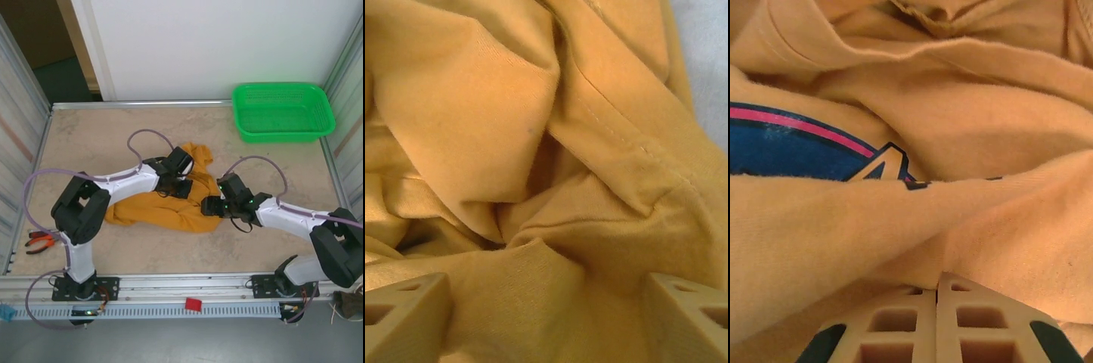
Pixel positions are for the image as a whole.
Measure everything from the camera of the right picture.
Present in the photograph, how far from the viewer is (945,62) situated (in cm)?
10.2

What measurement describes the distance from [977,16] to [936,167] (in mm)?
60

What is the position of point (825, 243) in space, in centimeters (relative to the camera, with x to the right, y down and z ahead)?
(-2.1, 1.5, 7.3)

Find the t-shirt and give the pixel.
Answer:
(1011, 128)

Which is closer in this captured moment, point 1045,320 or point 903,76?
point 1045,320

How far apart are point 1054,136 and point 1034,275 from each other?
47 mm

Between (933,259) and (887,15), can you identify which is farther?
(887,15)

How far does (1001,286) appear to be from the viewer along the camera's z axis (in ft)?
0.291

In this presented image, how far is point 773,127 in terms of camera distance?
92mm

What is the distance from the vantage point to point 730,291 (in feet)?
0.230

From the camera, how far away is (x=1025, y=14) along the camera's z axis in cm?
11.2

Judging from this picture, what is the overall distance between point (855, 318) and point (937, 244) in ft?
0.103

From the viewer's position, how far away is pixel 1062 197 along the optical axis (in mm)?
90

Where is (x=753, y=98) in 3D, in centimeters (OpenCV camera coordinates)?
(-4.7, -2.5, 9.2)

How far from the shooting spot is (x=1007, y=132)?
0.325 ft

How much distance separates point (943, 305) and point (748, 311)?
4.6cm

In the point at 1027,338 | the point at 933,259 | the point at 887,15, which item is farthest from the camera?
the point at 887,15

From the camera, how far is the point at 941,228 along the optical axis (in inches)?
3.19
